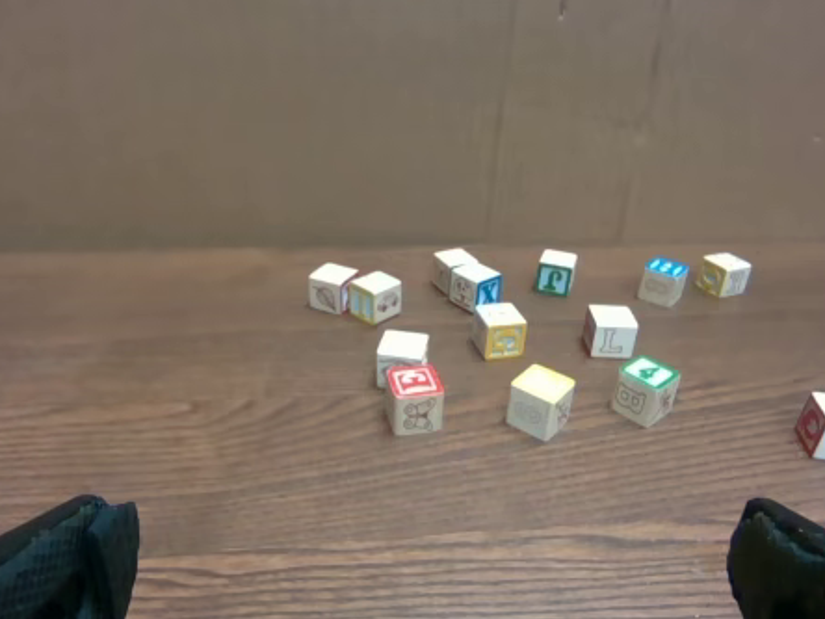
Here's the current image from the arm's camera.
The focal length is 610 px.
### If the red-faced cube at x=415, y=402 and the pale yellow cube at x=541, y=402 swapped places, which way would the pale yellow cube at x=541, y=402 have to move across the image, left or right?
left

### Which way must the camera pan, left or right, for the pale yellow cube at x=541, y=402 to leave the frame without ever passing the middle?
left

